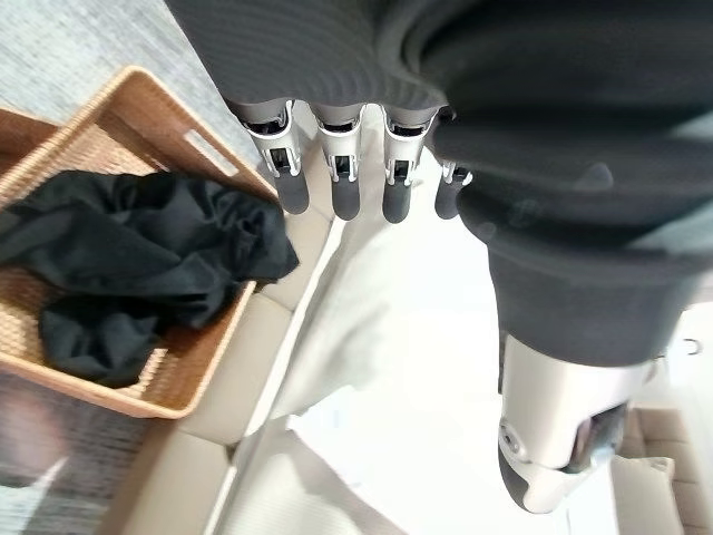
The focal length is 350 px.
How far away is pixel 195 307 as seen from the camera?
46.4cm

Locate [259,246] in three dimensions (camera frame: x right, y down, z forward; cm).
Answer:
(-15.1, -5.9, 50.1)

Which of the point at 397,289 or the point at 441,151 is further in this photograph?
the point at 397,289

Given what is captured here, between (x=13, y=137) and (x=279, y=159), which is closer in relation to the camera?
(x=279, y=159)

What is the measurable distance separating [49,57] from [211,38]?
2.498ft

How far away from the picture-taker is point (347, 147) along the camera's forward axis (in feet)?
0.47

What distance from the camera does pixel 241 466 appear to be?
0.43 meters

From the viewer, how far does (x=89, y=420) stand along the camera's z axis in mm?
517

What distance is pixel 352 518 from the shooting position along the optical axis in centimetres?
36.4

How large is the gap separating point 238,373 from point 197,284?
13.2 centimetres

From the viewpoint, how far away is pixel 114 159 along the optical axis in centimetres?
48.9

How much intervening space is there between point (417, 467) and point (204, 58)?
1.427ft

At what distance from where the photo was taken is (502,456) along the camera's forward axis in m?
0.08

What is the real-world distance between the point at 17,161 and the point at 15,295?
0.22 metres

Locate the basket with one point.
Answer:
(134,101)

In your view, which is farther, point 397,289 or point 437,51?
point 397,289

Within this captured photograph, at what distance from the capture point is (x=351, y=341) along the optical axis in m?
0.50

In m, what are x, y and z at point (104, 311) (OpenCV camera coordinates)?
(-0.309, 0.029, 0.414)
